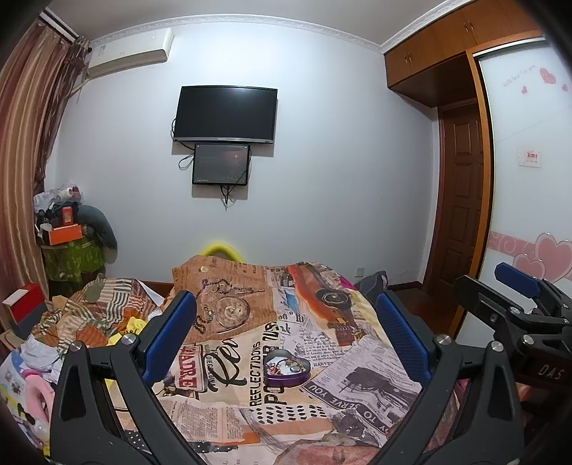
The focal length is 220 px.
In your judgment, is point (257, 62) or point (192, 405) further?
point (257, 62)

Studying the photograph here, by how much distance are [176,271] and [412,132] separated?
7.516 feet

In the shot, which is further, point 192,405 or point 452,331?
point 452,331

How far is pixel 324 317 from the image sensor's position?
0.78 meters

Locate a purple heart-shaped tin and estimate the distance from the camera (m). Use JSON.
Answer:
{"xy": [287, 368], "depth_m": 0.399}

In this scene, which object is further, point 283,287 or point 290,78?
point 290,78

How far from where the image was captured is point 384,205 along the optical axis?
186.5cm

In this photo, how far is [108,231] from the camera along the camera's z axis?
1.25 metres

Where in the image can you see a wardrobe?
(529, 179)

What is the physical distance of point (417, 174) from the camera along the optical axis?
1892 millimetres

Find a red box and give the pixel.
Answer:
[21,304]

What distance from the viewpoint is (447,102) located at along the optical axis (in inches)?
59.18

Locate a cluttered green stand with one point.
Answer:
(72, 258)

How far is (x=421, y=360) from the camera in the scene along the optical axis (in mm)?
66

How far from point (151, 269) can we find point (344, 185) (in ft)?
5.65

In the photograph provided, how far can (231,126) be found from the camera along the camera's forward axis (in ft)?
4.59

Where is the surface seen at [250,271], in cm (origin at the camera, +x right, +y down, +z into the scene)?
(-16.9, 19.1, 101.0)

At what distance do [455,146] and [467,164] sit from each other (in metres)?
0.24

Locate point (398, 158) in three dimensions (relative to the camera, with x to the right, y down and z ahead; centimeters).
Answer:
(105.6, -67.8, 180.8)

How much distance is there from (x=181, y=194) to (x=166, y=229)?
29.0 cm

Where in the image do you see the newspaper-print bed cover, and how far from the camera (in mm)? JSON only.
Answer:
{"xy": [229, 411], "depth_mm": 272}

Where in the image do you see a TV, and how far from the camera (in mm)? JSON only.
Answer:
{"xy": [225, 114], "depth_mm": 1370}

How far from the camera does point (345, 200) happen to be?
1.76 metres
